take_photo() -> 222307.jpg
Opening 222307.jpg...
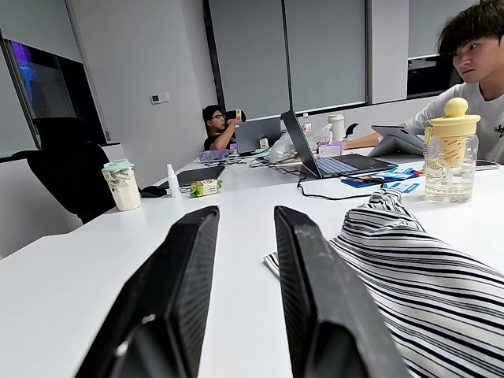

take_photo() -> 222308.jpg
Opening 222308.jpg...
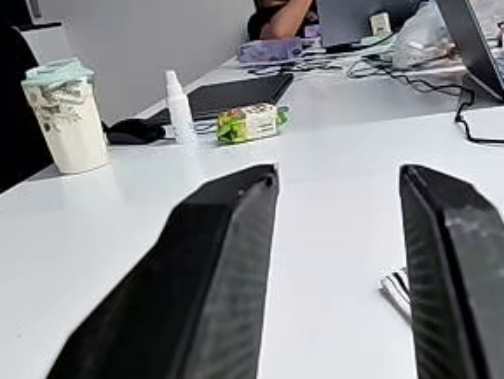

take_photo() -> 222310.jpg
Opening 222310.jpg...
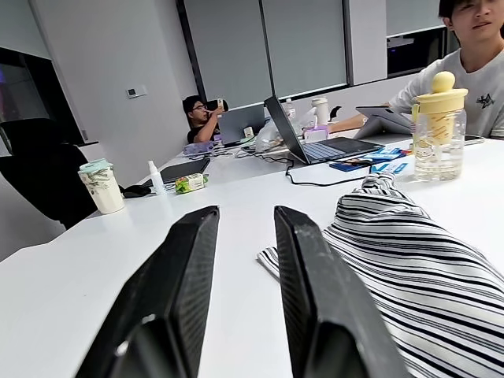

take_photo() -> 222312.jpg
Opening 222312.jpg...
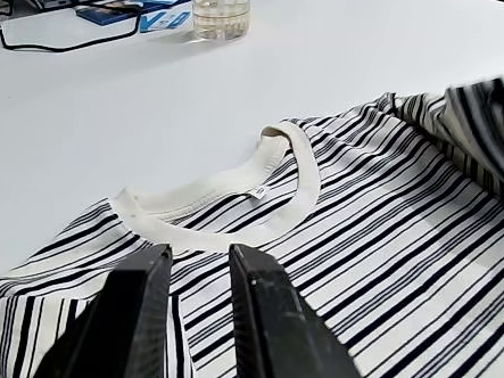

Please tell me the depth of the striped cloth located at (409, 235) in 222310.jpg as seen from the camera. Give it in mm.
265
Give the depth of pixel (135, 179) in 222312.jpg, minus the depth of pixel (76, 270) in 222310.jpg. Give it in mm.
-172
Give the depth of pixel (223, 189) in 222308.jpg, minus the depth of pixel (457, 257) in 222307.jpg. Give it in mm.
-151
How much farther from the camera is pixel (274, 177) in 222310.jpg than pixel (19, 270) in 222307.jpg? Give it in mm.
244
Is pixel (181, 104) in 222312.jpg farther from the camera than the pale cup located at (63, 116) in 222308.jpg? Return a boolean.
false
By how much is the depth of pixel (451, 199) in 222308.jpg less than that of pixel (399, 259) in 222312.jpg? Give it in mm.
141
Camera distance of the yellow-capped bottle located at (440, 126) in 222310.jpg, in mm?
437
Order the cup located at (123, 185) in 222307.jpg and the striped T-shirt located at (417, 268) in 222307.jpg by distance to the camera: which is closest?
striped T-shirt
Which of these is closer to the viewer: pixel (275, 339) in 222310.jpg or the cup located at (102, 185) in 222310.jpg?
pixel (275, 339) in 222310.jpg
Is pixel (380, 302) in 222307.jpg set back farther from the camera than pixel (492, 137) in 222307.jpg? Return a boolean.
false
